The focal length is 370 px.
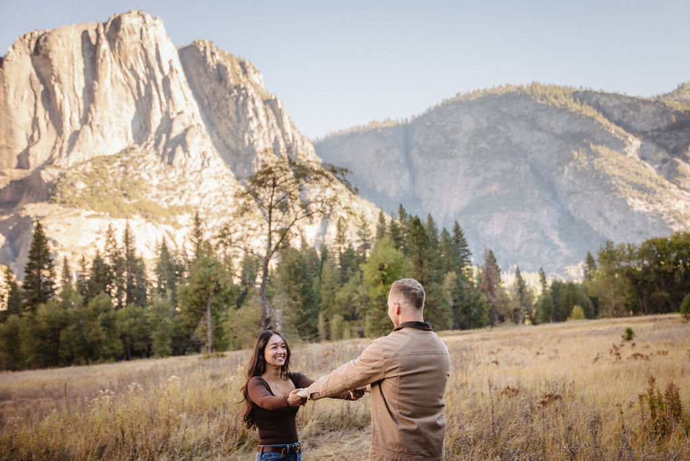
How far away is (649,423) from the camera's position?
5.26m

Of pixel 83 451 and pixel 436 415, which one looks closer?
pixel 436 415

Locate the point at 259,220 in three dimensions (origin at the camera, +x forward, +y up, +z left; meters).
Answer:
(15.12, 0.41, 3.51)

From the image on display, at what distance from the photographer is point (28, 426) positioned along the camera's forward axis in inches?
265

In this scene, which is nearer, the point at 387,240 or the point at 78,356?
the point at 387,240

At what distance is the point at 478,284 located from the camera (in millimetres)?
74750

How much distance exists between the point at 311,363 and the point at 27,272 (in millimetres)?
55766

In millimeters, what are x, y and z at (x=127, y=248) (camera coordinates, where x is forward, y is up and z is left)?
(71938, -3540, 42279)

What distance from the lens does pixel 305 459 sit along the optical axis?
16.9 ft

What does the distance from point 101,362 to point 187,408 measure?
139ft

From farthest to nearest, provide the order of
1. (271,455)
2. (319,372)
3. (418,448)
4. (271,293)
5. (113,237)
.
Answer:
(113,237)
(271,293)
(319,372)
(271,455)
(418,448)

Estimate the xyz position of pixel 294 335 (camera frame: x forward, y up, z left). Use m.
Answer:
(27.52, -7.82, 3.74)

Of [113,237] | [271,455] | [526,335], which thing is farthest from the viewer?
[113,237]

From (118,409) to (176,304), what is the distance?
57.7 meters

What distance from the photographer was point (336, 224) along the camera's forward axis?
20.2 meters

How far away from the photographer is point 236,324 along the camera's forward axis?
30.9 metres

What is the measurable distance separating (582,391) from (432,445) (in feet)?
22.1

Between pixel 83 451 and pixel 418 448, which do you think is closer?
pixel 418 448

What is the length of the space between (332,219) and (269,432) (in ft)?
42.6

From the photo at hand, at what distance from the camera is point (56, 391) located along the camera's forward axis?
51.3 ft

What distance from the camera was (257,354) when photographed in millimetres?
3416

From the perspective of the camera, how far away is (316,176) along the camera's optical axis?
1553 cm

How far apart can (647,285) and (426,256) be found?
117 ft
